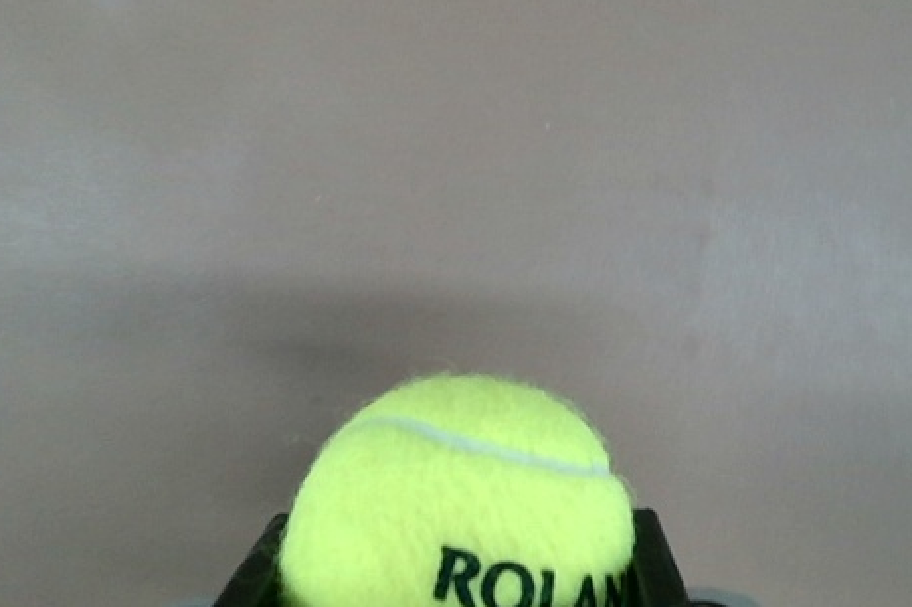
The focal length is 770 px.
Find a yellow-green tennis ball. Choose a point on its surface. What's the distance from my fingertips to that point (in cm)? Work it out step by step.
Where the fingertips would meet: at (464, 542), depth ≈ 16.4 cm
Yellow-green tennis ball: at (456, 556), depth ≈ 12.0 cm
Ahead = object depth − fingertip depth = 12.0 − 16.4 = -4.4 cm
Right of the fingertips ≈ 0.1 cm
Down from the fingertips ≈ -1.4 cm
Distance = √(ahead² + right² + down²) = √((-4.4)² + 0.1² + (-1.4)²) = 4.6 cm
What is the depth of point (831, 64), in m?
0.322
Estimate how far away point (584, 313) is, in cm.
32.6
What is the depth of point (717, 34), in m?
0.326
